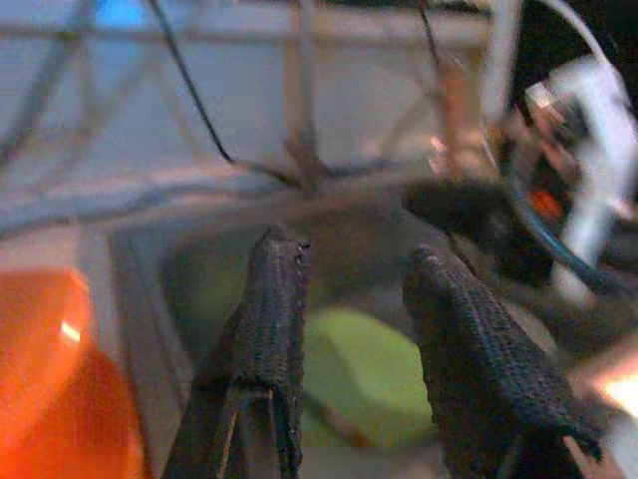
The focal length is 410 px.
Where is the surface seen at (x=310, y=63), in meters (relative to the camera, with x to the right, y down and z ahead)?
(-0.017, -0.238, 0.543)

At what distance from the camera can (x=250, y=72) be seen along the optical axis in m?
0.51

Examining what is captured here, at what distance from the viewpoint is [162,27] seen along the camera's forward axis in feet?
1.43

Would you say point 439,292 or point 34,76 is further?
point 34,76

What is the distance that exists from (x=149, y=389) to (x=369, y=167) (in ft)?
1.69

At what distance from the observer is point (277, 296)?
0.241 feet

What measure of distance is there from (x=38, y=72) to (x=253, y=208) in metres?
0.26

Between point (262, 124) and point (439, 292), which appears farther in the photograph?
point (262, 124)

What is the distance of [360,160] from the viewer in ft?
2.16

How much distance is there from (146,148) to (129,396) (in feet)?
1.14

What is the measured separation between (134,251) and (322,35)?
0.37m

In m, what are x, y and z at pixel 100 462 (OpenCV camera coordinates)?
(-0.100, 0.100, 0.178)

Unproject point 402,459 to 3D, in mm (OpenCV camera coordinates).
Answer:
(37, 104, 189)

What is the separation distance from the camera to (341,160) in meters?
0.64

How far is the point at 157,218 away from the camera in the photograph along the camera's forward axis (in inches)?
18.21

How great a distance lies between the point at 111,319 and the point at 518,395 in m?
0.30

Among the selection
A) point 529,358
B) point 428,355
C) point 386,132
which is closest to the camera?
point 529,358

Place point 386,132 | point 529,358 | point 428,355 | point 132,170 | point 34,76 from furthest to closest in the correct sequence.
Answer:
1. point 386,132
2. point 132,170
3. point 34,76
4. point 428,355
5. point 529,358

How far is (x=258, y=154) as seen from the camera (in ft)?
1.82

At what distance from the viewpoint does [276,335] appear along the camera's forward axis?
65 mm

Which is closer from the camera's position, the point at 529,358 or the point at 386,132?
the point at 529,358

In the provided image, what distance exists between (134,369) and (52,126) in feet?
1.04

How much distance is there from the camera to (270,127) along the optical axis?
1.803 ft
